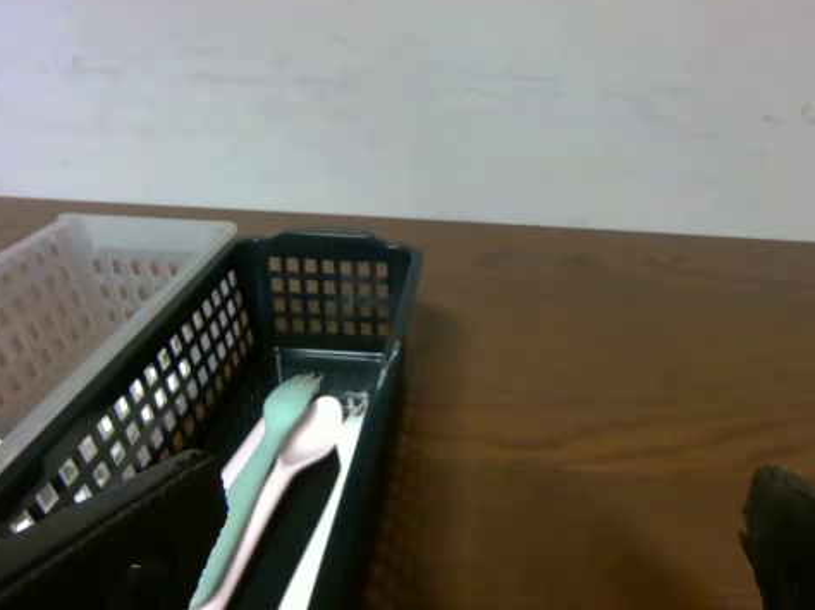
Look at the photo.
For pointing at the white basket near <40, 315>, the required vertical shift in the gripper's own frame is down.
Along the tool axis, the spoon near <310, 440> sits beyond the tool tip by 0.17m.
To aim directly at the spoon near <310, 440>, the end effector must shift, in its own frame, down.
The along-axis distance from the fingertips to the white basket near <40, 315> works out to 0.23m.
